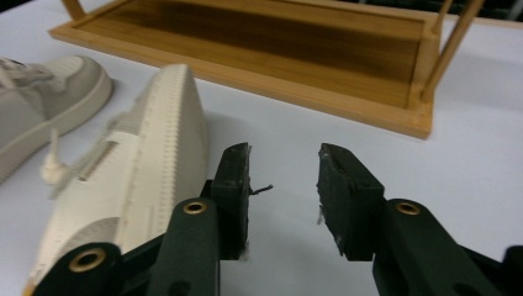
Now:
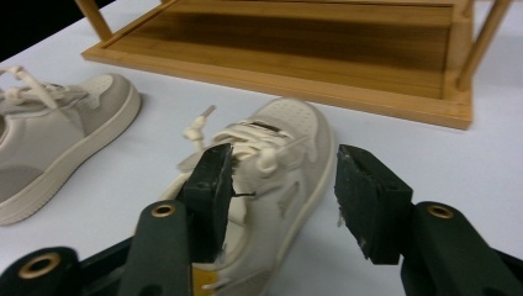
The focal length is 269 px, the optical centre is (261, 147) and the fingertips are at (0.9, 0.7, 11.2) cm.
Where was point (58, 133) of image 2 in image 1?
[15, 114]
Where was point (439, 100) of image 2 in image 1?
[404, 110]
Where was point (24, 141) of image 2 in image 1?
out of view
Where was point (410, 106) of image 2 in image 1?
[377, 113]
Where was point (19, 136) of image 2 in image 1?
out of view
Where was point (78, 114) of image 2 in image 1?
[39, 96]
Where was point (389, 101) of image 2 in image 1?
[358, 107]
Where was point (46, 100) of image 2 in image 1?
[3, 79]
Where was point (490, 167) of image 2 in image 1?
[443, 175]
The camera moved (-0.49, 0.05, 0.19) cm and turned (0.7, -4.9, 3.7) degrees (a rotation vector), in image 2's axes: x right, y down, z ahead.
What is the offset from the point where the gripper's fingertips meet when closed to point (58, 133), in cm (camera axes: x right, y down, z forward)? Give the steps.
In image 1: (15, 114)
Lens distortion: small
Corrected for the turn = (15, 114) rotated by (-0.7, 4.9, -3.7) degrees = (53, 134)
Shift in x = 53 - 58 = -5 px, too small to triangulate
Estimated depth: about 21.0 cm
Right of the camera: about -16.0 cm
Down from the camera: about -1.1 cm
From the fingertips = (right, down, depth) - fingertips = (-16.0, -1.1, 21.0) - (0.9, 0.7, 11.2) = (-16.9, -1.8, 9.8) cm
If I closed now, would that point be between the fingertips? no
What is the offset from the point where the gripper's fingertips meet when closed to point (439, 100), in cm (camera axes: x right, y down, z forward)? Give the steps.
In image 1: (404, 110)
Lens distortion: small
Corrected for the turn = (404, 110) rotated by (-0.7, 4.9, -3.7) degrees = (432, 101)
Shift in x = 432 - 439 = -7 px, too small to triangulate
Estimated depth: about 21.2 cm
Right of the camera: about 14.2 cm
Down from the camera: about -3.8 cm
From the fingertips = (right, down, depth) - fingertips = (14.2, -3.8, 21.2) - (0.9, 0.7, 11.2) = (13.3, -4.5, 10.0) cm
If I closed now, would that point be between the fingertips? no
